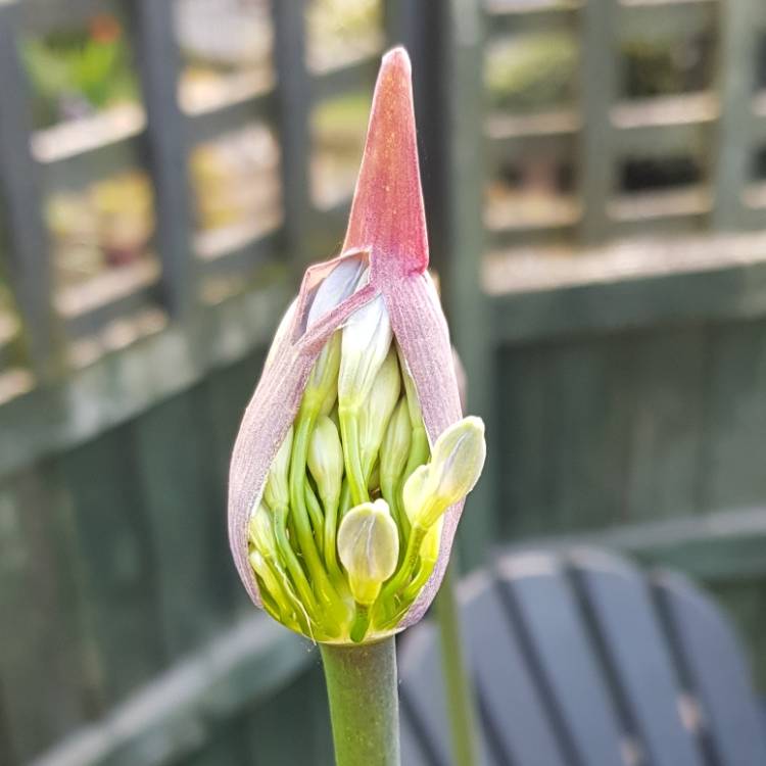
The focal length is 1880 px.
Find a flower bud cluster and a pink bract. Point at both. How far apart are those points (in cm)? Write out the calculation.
Flower bud cluster: at (356, 484), depth: about 23.2 cm
Pink bract: at (404, 305), depth: about 23.8 cm
Difference across the image: about 2.3 cm
Depth difference = 23.8 - 23.2 = 0.6 cm
Total distance = sqrt(difference across the image^2 + depth difference^2) = sqrt(2.3^2 + 0.6^2) = 2.4 cm
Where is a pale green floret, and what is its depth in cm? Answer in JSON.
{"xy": [378, 411], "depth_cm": 23.5}
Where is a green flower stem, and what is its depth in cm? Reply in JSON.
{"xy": [302, 513], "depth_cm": 23.5}
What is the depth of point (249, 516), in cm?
23.7
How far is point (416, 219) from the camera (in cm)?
23.8
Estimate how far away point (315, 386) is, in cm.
23.7
